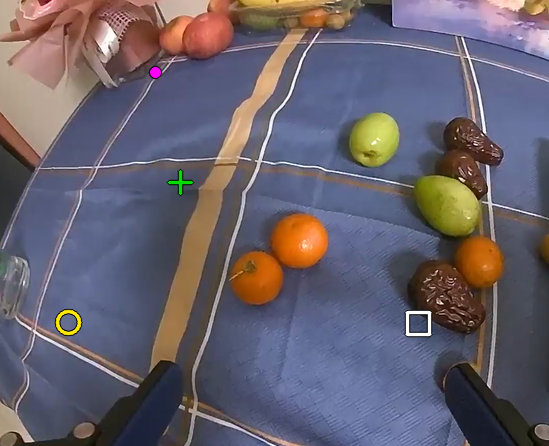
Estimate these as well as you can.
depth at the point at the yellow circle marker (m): 0.26
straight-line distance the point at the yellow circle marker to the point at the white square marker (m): 0.32
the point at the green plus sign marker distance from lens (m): 0.30
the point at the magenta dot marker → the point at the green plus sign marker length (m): 0.29
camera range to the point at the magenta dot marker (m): 0.45
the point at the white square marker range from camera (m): 0.18
